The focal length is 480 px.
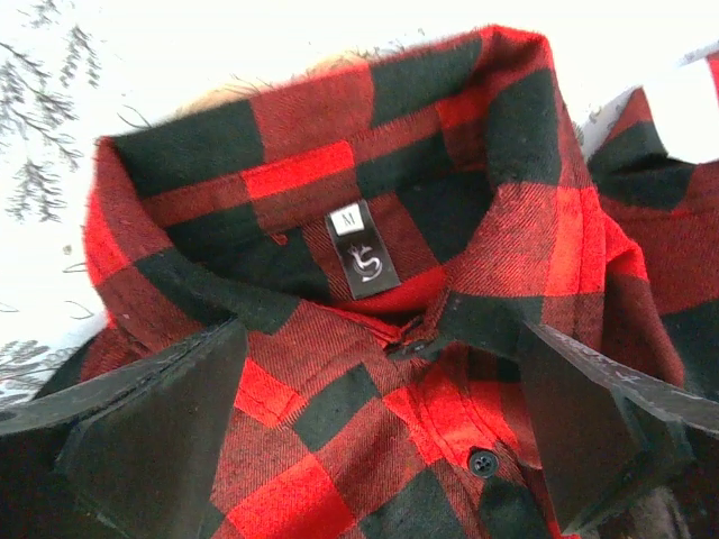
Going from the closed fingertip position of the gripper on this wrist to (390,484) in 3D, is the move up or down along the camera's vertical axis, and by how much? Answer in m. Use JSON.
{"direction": "down", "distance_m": 0.066}

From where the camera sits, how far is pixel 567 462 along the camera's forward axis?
10.7 centimetres

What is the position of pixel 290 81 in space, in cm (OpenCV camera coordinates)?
(-2.3, -6.2, 16.2)

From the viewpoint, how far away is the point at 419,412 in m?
0.194

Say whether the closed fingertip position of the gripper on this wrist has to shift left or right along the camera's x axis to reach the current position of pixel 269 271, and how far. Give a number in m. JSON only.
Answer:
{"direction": "left", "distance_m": 0.037}

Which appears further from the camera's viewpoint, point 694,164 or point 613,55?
point 613,55

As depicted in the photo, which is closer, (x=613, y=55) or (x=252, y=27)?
(x=252, y=27)

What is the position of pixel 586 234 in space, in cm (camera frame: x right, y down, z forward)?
(7.3, -1.1, 15.0)

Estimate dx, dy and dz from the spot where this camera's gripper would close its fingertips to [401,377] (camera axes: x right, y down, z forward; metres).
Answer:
(0.010, 0.023, 0.042)

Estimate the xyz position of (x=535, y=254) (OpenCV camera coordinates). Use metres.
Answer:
(0.053, -0.005, 0.141)

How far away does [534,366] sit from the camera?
132 mm

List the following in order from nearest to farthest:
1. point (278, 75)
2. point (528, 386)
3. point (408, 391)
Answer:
point (528, 386) → point (278, 75) → point (408, 391)

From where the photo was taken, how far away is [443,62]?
16.0cm

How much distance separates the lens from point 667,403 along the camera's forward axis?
0.260 ft

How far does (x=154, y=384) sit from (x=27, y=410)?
2.0 cm

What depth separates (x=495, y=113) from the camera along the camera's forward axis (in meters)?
0.156

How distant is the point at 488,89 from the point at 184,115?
10.0 centimetres

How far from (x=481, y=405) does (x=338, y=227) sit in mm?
86

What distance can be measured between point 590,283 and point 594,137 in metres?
0.091

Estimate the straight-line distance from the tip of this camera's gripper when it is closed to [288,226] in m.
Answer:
0.051

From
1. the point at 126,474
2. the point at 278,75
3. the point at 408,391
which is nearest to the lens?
the point at 126,474

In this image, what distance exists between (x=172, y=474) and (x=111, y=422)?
0.028 metres

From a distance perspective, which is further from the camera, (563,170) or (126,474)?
(563,170)

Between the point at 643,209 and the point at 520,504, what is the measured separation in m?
0.131

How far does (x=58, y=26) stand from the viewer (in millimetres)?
140

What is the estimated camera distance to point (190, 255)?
6.32 inches

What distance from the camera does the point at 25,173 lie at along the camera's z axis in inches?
5.69
